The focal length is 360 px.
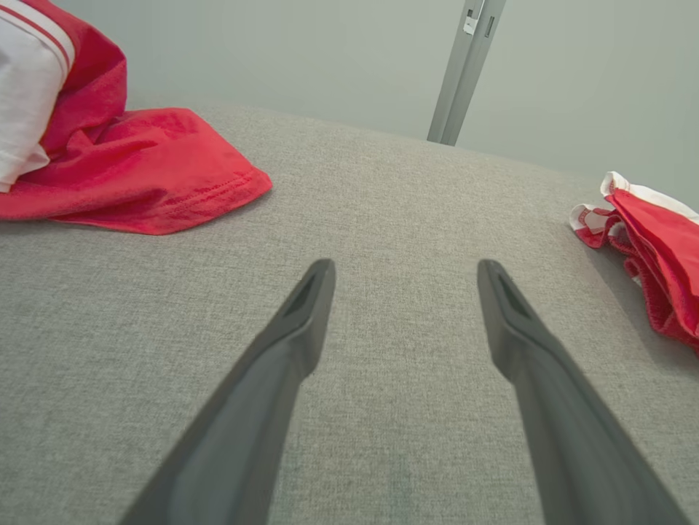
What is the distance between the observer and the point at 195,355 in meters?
0.18

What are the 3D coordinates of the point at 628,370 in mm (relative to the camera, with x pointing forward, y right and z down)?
(200, 172, 68)

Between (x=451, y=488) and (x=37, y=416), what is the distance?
0.580 ft

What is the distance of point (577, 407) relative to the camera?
0.06m

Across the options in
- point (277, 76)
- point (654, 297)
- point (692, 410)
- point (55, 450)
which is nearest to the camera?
point (55, 450)

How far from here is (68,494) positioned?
0.464 feet

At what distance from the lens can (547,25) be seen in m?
0.61

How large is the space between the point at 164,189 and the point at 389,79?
0.59m

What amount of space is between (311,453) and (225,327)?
0.251 feet

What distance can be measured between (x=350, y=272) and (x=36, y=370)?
157mm

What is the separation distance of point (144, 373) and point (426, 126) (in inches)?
28.02

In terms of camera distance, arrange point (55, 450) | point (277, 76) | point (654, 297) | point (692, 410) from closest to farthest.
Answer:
1. point (55, 450)
2. point (692, 410)
3. point (654, 297)
4. point (277, 76)

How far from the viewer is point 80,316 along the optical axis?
188 millimetres

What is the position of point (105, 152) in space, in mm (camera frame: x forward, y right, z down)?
(253, -164, -75)

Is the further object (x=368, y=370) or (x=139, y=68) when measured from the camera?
(x=139, y=68)

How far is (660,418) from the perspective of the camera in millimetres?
181

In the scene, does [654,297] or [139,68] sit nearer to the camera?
[654,297]

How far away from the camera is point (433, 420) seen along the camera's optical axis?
172mm

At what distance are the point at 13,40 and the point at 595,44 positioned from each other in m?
0.84

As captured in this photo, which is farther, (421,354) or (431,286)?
(431,286)

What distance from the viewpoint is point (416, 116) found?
2.384 ft

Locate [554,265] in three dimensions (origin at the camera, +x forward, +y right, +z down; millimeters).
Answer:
(261, 161, 2)

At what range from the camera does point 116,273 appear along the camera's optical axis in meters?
0.21
